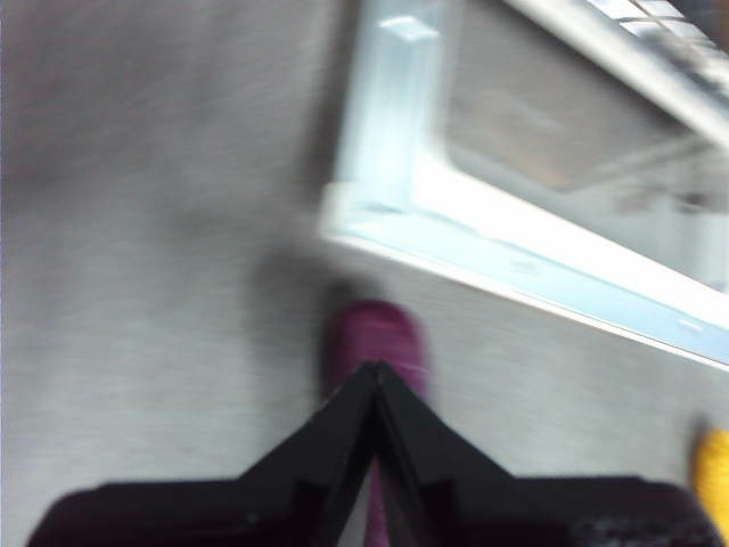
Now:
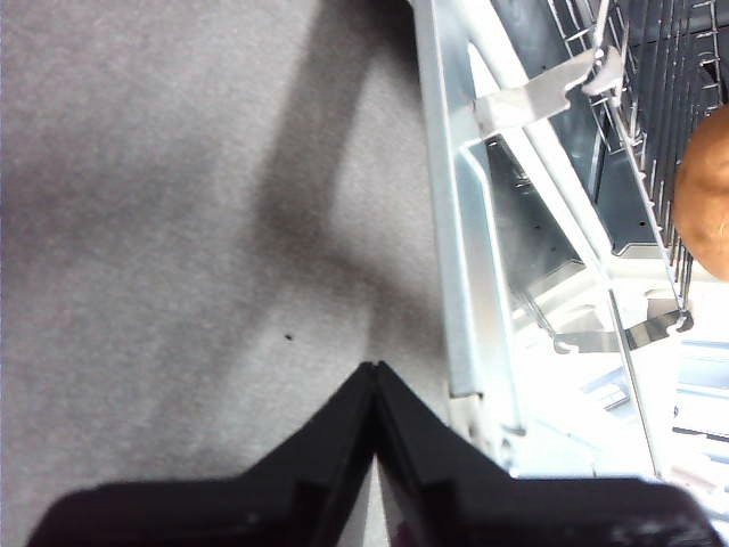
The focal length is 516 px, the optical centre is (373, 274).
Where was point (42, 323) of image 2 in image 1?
[229, 174]
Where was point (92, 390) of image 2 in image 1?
[263, 220]
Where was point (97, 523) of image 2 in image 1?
on the gripper
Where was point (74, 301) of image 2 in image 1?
[246, 162]
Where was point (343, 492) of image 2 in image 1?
on the gripper
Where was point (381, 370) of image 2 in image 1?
on the gripper
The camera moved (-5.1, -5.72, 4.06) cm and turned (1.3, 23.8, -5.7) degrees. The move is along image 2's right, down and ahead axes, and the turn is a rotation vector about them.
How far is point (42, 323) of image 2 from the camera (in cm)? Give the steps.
Match in image 1: (229, 174)
Lens distortion: small
Without the rotation = (229, 174) rotated by (-1.3, -23.8, 5.7) degrees = (-34, 134)
Parallax in y = 134 - 323 = -189 px
Pixels from centre = 134 - 274 = -140 px
Depth = (focal length · move down - pixels from centre · move ahead) / parallax = (516 · (-5.72) - (-140) · 4.06) / (-189) = (-2951.52 - (-568.4)) / (-189) = -2383.12 / (-189) = 12.6 cm
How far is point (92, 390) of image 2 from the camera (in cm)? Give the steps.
Match in image 1: (263, 220)
Lens distortion: small
Without the rotation = (263, 220) rotated by (-1.3, -23.8, 5.7) degrees = (9, 197)
Parallax in y = 197 - 390 = -193 px
Pixels from centre = 197 - 274 = -77 px
Depth = (focal length · move down - pixels from centre · move ahead) / parallax = (516 · (-5.72) - (-77) · 4.06) / (-193) = (-2951.52 - (-312.62)) / (-193) = -2638.9 / (-193) = 13.7 cm
